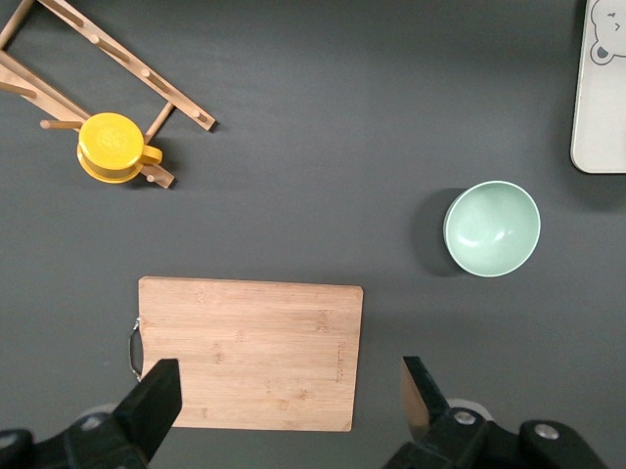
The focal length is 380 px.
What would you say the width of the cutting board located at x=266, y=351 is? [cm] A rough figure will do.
32 cm
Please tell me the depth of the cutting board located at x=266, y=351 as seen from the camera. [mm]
578 mm
